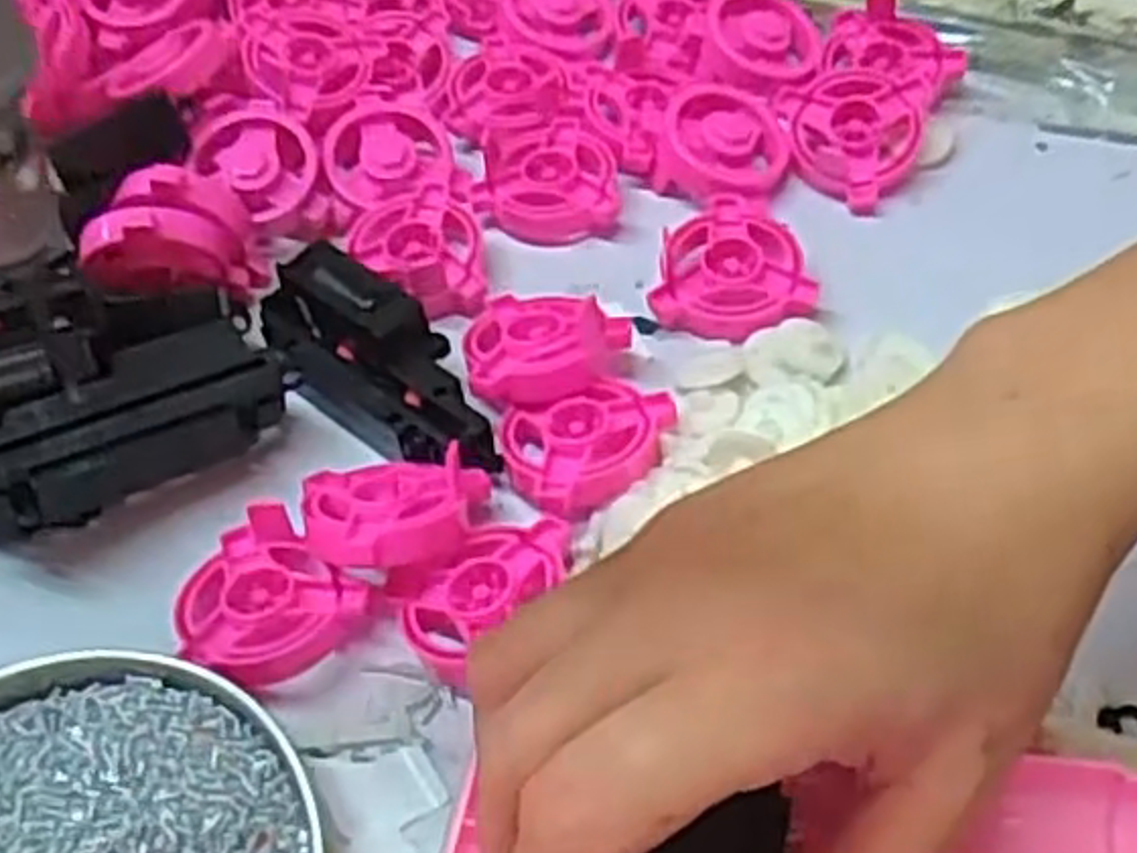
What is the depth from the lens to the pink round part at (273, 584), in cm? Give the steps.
Edge pixels: (296, 531), (181, 655)
Physical size across the line of sight ≈ 4.8 cm
Apparent size = √((296 - 181)² + (655 - 531)²) = 169 px
Focal length ≈ 1290 px
Distance from the camera = focal length · physical size / apparent size = 1290 · 4.8 / 169 = 36.6 cm
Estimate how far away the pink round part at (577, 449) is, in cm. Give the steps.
Edge pixels: (505, 471), (678, 415)
Physical size across the line of sight ≈ 5.6 cm
Apparent size = √((678 - 505)² + (471 - 415)²) = 182 px
Distance from the camera = focal length · physical size / apparent size = 1290 · 5.6 / 182 = 39.7 cm
